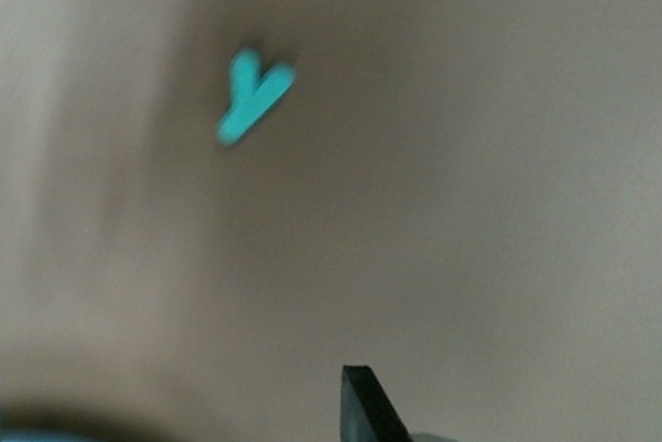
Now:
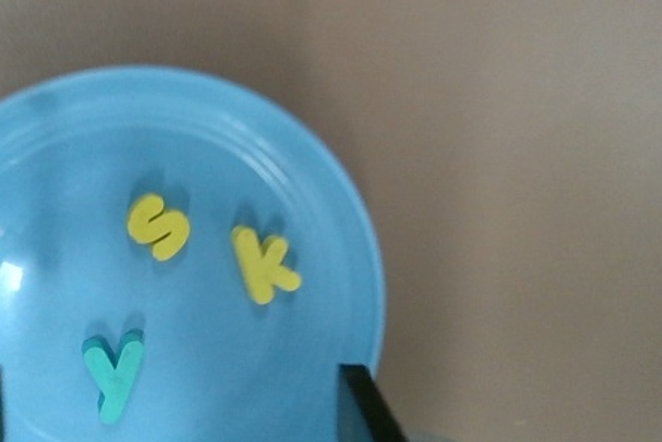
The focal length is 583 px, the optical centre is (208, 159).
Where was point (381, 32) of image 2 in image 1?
[295, 411]
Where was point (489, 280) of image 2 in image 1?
out of view
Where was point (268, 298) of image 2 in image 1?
out of view
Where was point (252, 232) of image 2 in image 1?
out of view
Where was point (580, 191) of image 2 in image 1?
out of view
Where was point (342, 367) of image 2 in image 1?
on the gripper
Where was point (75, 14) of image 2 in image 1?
[15, 371]
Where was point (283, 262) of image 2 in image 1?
out of view
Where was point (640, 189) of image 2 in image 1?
out of view
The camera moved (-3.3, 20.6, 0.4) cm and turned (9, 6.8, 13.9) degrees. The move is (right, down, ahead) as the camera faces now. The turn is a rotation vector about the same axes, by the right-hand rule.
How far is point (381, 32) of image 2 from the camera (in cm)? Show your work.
In image 1: (295, 411)
Lens distortion: small
With the camera's turn undone = (295, 411) rotated by (-9, -6.8, -13.9) degrees = (303, 499)
Disparity in y = 499 - 32 = 467 px
Pixels from centre = 499 - 159 = 340 px
Depth = (focal length * move down - pixels from centre * move ahead) / disparity = (583 * 20.6 - 340 * 0.4) / 467 = (12009.8 - 136) / 467 = 11873.8 / 467 = 25.4 cm
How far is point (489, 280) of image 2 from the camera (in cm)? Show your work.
In image 1: out of view, so can't triangulate
Depth ~ 27.8 cm
